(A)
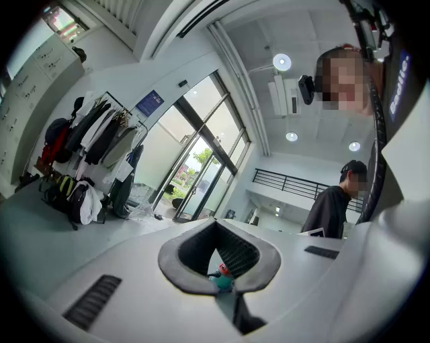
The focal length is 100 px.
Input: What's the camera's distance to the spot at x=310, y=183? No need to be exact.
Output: Approx. 3.9 meters
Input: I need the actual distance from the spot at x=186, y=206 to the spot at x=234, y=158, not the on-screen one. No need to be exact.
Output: Approx. 2.9 meters
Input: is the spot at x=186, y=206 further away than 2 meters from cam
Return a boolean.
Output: True
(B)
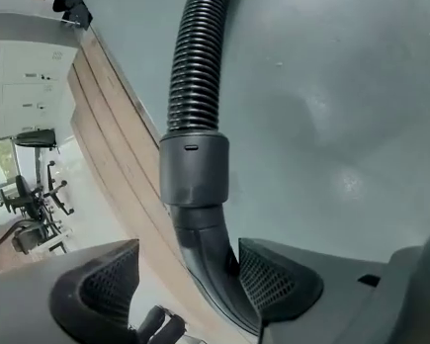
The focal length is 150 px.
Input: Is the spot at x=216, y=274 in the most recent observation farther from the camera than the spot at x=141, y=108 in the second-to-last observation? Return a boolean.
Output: False
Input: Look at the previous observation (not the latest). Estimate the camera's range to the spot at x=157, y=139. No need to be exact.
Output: Approx. 2.0 meters
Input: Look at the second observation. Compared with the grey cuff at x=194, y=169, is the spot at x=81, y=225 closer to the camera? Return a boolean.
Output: False
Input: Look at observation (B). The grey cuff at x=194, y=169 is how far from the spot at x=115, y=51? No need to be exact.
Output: Approx. 0.3 meters
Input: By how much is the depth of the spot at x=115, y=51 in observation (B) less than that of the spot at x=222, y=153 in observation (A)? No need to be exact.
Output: 3.5 meters
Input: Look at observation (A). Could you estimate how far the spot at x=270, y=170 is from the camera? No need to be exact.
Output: Approx. 5.3 meters
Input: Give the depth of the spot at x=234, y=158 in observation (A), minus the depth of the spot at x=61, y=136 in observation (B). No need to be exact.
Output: 3.6 meters
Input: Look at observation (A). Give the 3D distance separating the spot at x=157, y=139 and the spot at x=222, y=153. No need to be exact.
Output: Approx. 2.3 meters
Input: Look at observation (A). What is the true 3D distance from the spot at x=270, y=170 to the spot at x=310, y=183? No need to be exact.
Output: Approx. 2.1 meters
